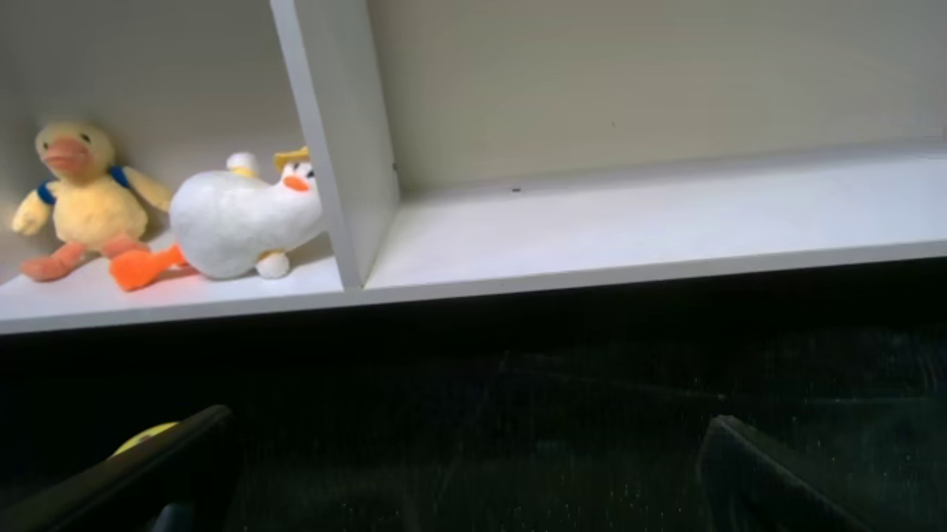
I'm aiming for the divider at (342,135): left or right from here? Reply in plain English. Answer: To center on the divider at (342,135), the arm must translate left.
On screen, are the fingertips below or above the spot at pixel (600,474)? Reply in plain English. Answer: The fingertips appear above the spot at pixel (600,474) in the picture.
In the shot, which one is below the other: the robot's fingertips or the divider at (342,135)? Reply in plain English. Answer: In the shot, the robot's fingertips are below the divider at (342,135).
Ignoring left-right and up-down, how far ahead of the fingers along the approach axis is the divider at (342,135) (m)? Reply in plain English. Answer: Along the tool axis, the divider at (342,135) sits beyond the tool tip by 0.226 m.
